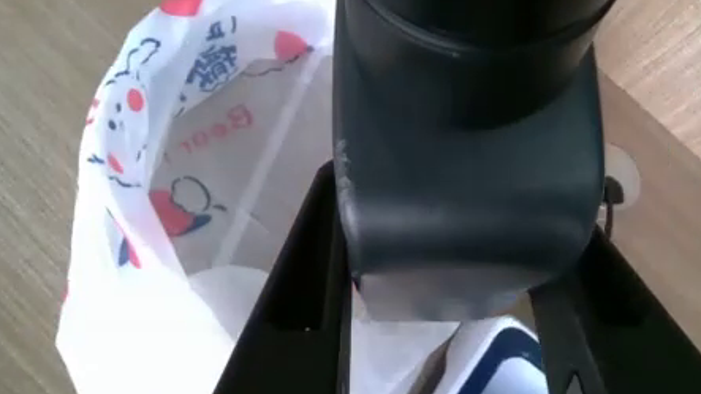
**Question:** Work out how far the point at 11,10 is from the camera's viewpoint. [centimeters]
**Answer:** Roughly 33.2 cm.

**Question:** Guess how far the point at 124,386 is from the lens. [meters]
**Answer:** Looks like 0.236 m.

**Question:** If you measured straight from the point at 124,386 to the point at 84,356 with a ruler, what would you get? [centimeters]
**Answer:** Looks like 2.2 cm.

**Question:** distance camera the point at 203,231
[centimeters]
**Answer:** Depth: 30.4 cm.

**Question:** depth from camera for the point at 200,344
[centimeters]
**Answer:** Close to 24.1 cm.

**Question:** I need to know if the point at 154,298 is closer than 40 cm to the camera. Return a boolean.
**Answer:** true

